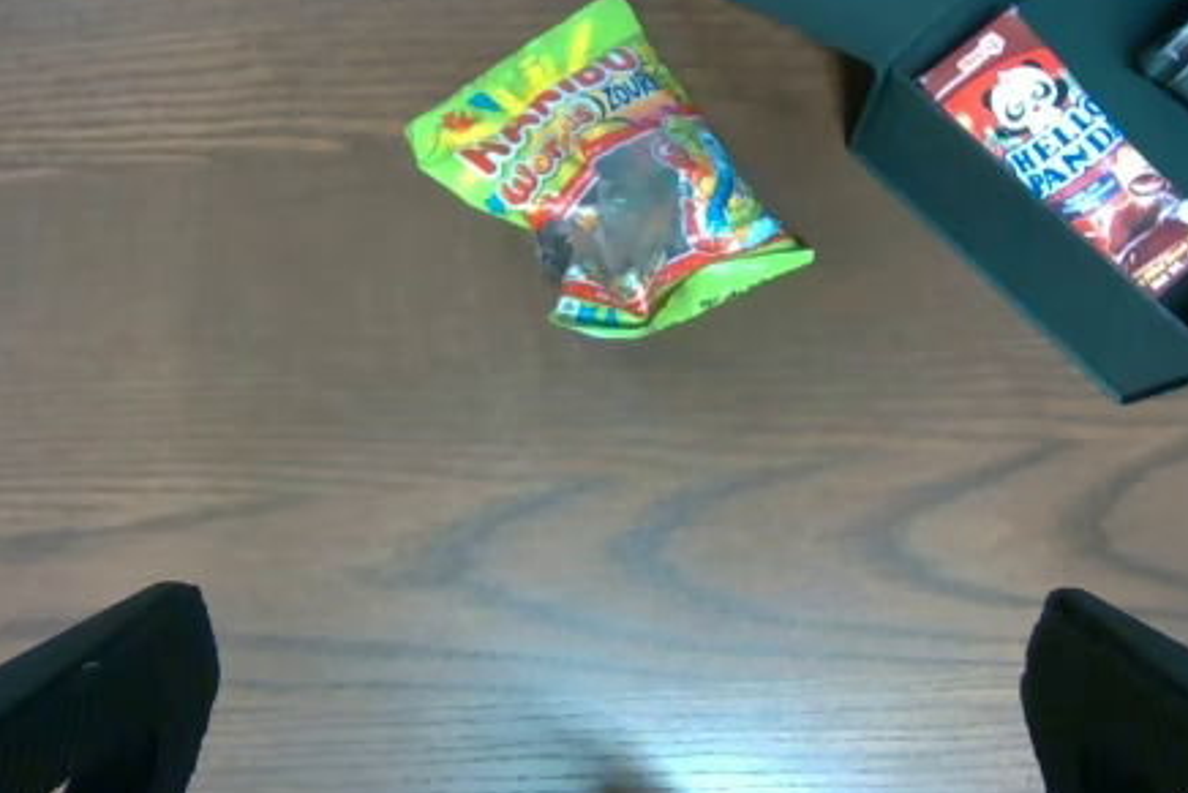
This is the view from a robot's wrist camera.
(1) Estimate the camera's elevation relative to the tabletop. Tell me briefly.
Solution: The lens's height over the tabletop is 428 mm.
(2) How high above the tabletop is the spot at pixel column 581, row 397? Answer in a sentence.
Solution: The spot at pixel column 581, row 397 is 0 mm above the tabletop.
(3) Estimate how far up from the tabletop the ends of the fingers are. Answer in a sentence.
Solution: To bring its tips level with the tabletop, the hand must descend 327 mm.
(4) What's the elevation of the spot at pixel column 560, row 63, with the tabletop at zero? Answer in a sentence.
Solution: The spot at pixel column 560, row 63 is 30 mm above the tabletop.
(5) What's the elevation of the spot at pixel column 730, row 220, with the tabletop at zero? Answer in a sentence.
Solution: The spot at pixel column 730, row 220 is 28 mm above the tabletop.
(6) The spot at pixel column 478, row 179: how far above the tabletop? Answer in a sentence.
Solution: Measured up from the tabletop, the spot at pixel column 478, row 179 is at 45 mm.
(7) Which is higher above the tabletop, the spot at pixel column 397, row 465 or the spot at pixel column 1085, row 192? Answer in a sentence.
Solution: The one that's higher is the spot at pixel column 1085, row 192.
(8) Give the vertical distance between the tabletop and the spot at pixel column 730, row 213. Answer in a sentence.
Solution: Relative to the tabletop, the height of the spot at pixel column 730, row 213 is 29 mm.
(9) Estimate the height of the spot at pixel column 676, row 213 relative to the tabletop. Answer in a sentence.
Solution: Measured up from the tabletop, the spot at pixel column 676, row 213 is at 37 mm.
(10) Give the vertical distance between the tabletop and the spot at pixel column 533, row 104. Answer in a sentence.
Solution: Measured up from the tabletop, the spot at pixel column 533, row 104 is at 39 mm.
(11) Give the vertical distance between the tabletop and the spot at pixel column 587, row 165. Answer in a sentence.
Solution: The spot at pixel column 587, row 165 is 44 mm above the tabletop.
